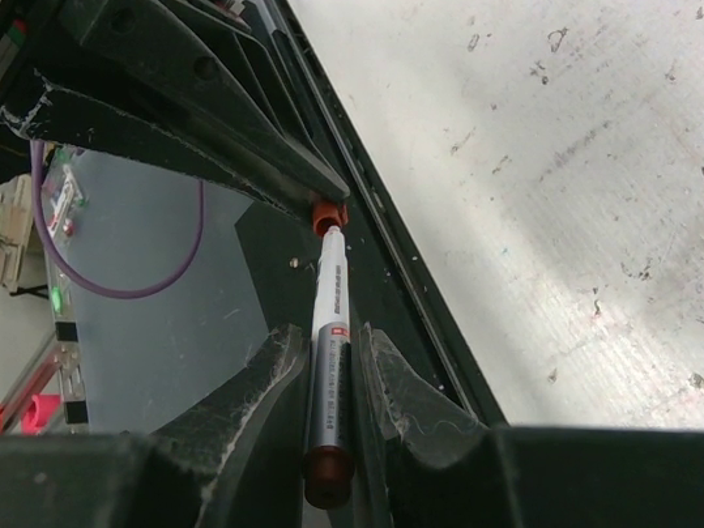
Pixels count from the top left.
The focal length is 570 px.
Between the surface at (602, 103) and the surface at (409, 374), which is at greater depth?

the surface at (602, 103)

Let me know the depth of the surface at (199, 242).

58.2 centimeters

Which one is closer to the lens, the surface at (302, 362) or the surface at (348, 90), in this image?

the surface at (302, 362)

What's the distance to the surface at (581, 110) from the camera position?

31.7 centimeters

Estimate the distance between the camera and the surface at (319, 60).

48.9 centimeters

